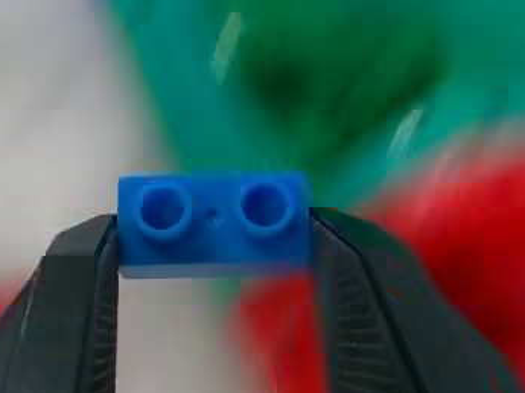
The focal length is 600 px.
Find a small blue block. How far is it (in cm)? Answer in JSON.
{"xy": [183, 224], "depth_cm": 9.6}
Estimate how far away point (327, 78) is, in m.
0.208
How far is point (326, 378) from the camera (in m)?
0.085
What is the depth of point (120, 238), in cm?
9.8
